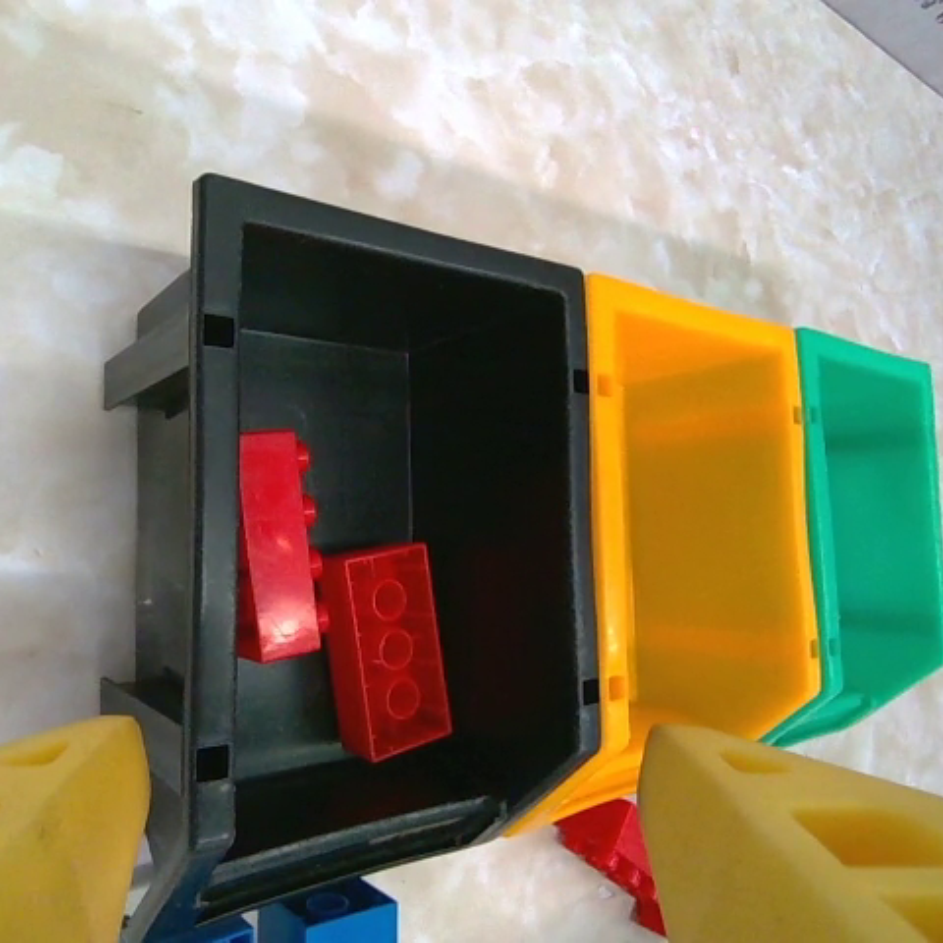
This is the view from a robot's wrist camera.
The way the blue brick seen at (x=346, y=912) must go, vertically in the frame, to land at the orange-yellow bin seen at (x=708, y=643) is up.
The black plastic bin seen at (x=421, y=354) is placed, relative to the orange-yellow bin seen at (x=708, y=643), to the left in this shot.
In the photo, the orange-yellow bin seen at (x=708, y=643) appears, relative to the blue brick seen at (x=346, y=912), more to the right.
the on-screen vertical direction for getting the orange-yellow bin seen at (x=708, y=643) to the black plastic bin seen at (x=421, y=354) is up
